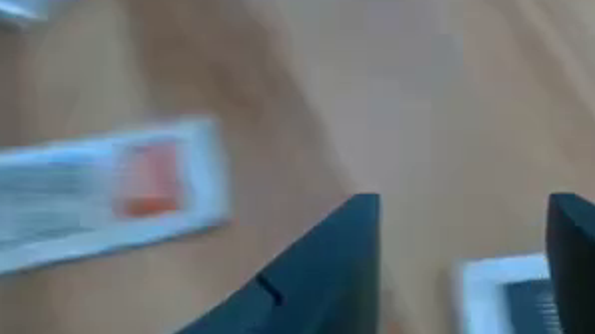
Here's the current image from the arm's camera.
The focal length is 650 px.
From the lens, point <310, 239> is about 3.5 in away.
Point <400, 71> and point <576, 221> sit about 4.0 in from each other.
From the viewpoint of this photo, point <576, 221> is 3.4 in away.
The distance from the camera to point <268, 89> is 7.2 in.
